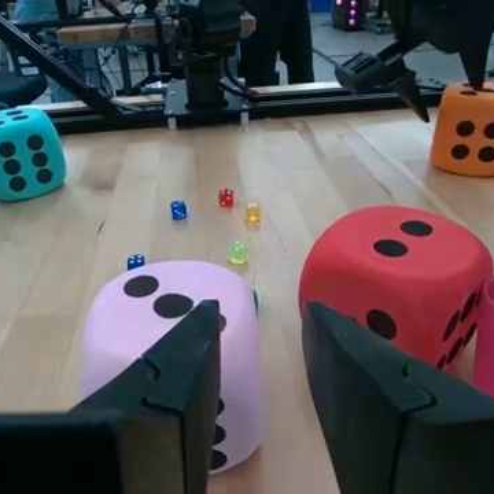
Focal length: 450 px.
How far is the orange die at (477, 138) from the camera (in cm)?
44.5
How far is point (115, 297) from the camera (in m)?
0.211
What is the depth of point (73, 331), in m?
0.308
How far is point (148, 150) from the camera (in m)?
0.596
